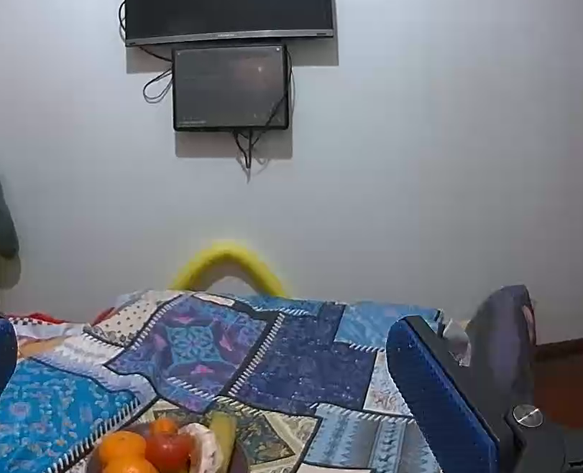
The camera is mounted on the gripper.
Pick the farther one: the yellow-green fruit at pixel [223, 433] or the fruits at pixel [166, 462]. The yellow-green fruit.
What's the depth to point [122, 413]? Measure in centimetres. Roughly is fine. 55 centimetres.
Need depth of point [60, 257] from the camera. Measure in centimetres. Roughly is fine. 160 centimetres.
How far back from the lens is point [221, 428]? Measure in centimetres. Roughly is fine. 50 centimetres.
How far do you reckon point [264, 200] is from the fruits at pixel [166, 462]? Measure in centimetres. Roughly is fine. 120 centimetres.
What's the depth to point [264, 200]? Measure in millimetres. 1560 millimetres.
